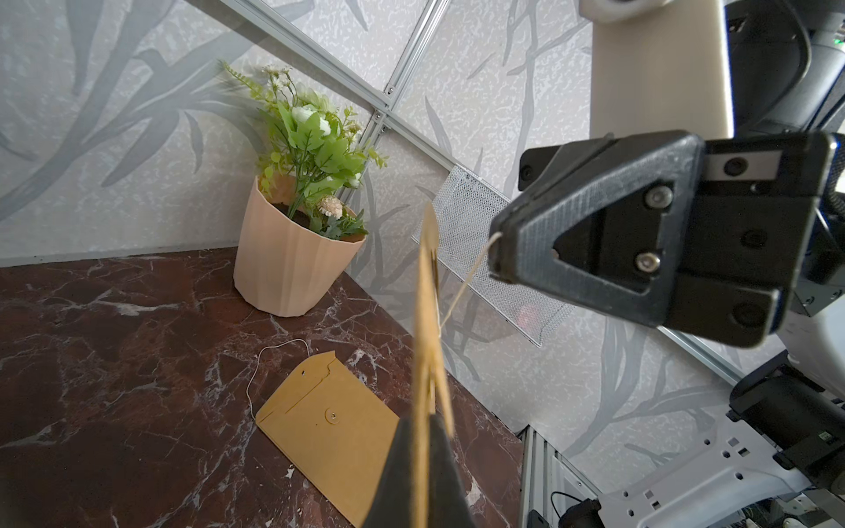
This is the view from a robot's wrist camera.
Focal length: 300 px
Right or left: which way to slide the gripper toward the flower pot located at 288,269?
left
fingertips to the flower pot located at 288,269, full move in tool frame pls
left by 21.0 centimeters, down by 13.4 centimeters, forward by 35.4 centimeters
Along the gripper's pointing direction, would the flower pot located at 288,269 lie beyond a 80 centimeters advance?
no
